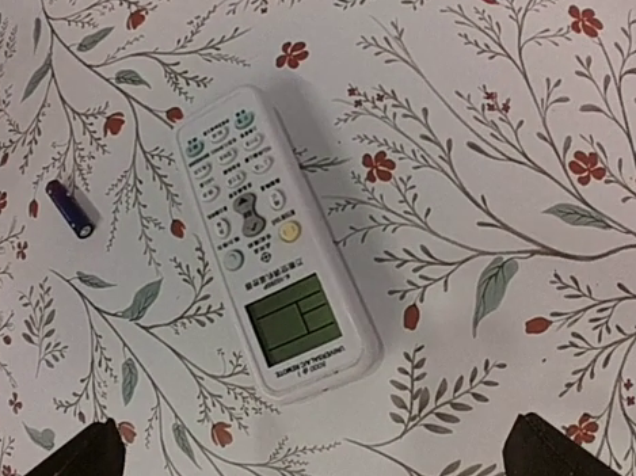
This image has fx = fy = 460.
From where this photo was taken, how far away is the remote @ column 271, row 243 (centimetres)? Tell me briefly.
The depth is 17.6 centimetres.
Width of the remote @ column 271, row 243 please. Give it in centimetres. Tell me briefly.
Around 4.6 centimetres, I'd say.
